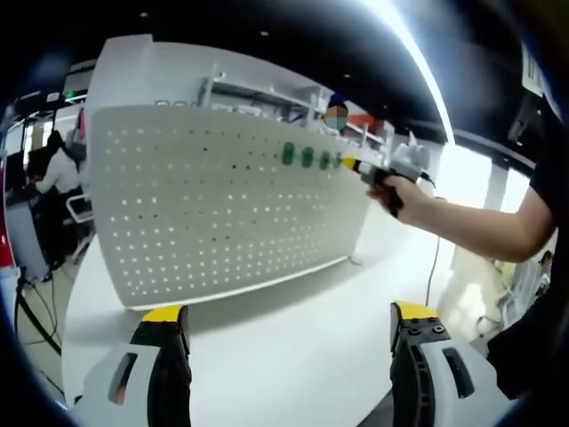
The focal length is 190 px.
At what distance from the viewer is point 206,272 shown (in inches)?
13.15

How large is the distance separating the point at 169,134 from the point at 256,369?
385 mm

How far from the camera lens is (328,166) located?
413 mm

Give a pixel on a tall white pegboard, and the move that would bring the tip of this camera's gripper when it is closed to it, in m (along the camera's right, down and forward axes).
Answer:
(213, 205), offset (-0.119, -0.071, 0.170)

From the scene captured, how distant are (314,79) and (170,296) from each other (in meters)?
3.754

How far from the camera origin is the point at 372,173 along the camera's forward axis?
0.338m

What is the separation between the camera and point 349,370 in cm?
24.7

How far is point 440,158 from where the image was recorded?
3.772 m

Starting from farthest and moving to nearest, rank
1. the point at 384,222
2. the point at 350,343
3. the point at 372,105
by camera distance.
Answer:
the point at 372,105, the point at 384,222, the point at 350,343

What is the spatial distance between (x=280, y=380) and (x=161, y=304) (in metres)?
0.271

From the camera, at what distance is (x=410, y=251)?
78.8 centimetres

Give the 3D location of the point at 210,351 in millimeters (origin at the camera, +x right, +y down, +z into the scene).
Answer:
(-134, 231, 246)

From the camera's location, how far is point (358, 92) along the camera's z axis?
3006 mm

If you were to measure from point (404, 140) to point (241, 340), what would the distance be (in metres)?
5.908

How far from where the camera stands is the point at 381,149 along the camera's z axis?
13.455 feet

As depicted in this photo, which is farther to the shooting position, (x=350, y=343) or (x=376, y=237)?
(x=376, y=237)

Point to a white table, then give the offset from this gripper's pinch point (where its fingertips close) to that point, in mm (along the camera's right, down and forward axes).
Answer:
(293, 347), offset (14, 190, 169)

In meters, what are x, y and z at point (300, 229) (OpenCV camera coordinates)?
(0.031, 0.028, 0.441)

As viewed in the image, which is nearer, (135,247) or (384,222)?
(135,247)
